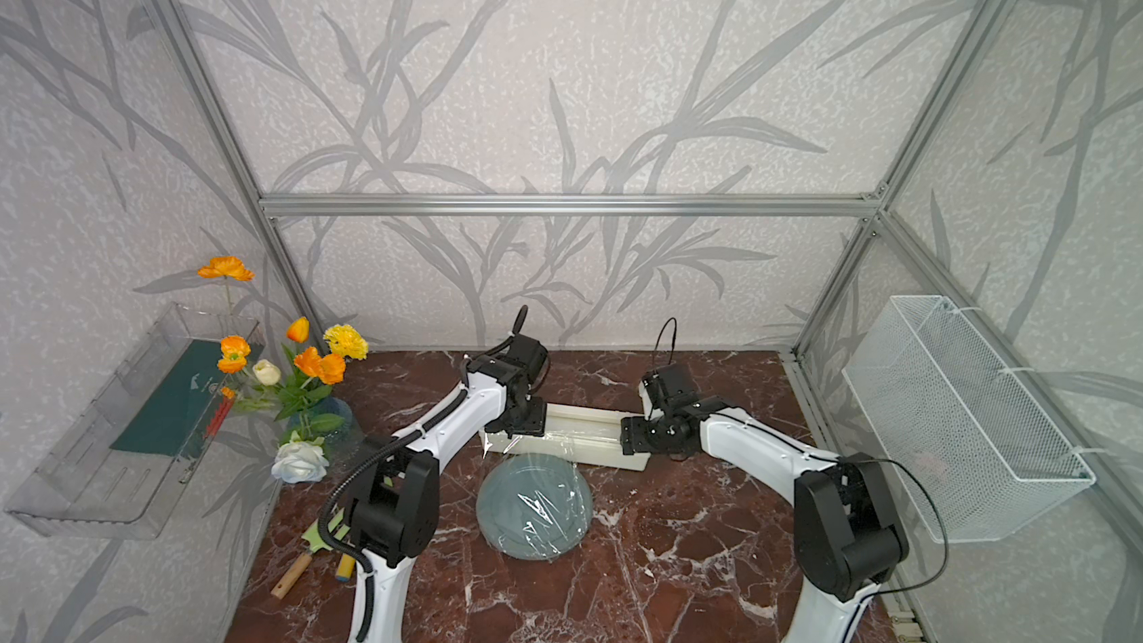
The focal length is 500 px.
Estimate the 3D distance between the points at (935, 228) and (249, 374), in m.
1.160
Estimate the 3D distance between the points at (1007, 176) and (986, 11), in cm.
23.9
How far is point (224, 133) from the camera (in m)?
0.840
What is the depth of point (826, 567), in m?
0.508
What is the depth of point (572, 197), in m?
0.965
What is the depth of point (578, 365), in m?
1.206
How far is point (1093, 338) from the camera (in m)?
0.619
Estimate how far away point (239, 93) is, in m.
0.822
